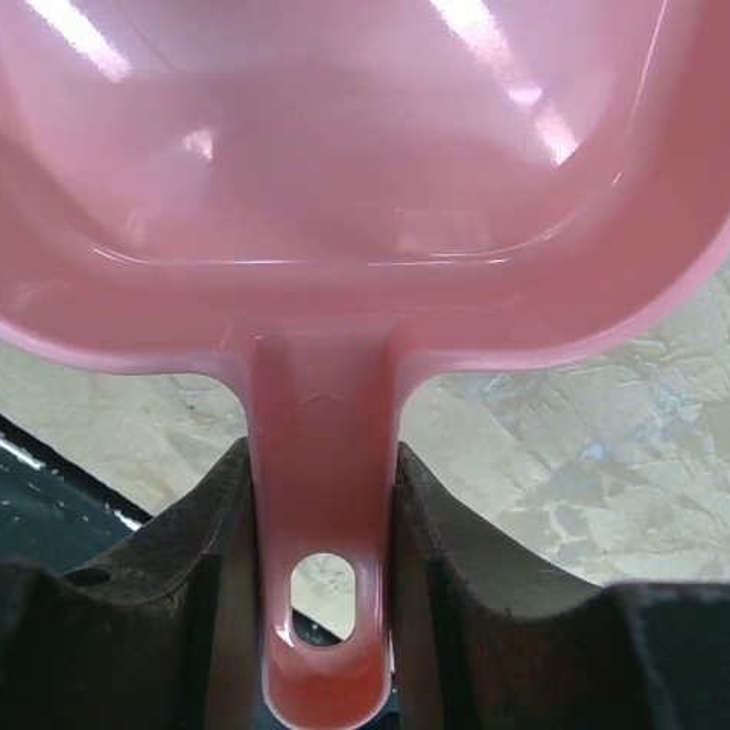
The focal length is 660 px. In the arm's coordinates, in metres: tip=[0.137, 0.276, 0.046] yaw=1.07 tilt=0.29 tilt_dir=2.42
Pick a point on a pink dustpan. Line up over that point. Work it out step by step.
Pink dustpan: pixel (321, 201)
Spot straight below the gripper: (314, 389)
Gap right in the image ≈ 0.001 m
Gap up in the image ≈ 0.060 m
Image right, in the arm's axes = (cos(yaw), sin(yaw)) = (cos(1.07), sin(1.07)) = (0.480, 0.877)
Image up, in the arm's axes = (-sin(yaw), cos(yaw)) = (-0.877, 0.480)
Move = gap right × image right + gap up × image up = 0.001 × (0.480, 0.877) + 0.060 × (-0.877, 0.480) = (-0.052, 0.030) m
New position = tip + move = (0.137, 0.276) + (-0.052, 0.030) = (0.085, 0.306) m
Distance to move = √((-0.052)² + 0.030²) = 0.060 m
Lined up before the move (within 0.02 m)? 0.060 ≥ 0.02, so no
